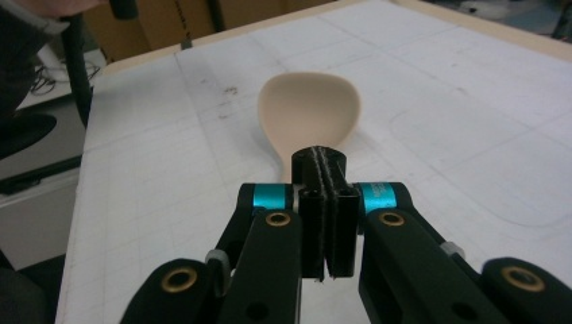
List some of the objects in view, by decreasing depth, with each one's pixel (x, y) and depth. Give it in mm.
1. cardboard box: [159, 23]; 1339 mm
2. black chair: [19, 132]; 328 mm
3. beige spoon: [297, 111]; 250 mm

